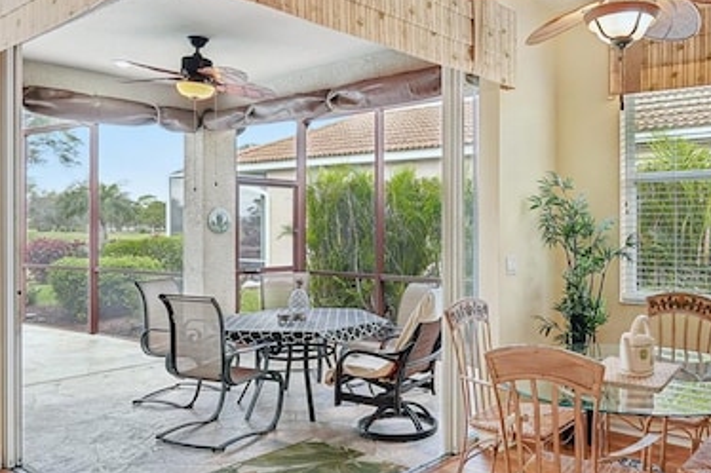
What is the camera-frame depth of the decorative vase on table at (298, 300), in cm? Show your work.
Opposite edges: (299, 276), (298, 320)
Physical size parallel to the image plane ≈ 33.9 cm
Size in pixels = √((299 − 298)² + (320 − 276)²) = 44 px
Focal length ≈ 630 px
Distance = focal length × physical size / size in pixels = 630 × 33.9 / 44 = 485.4 cm
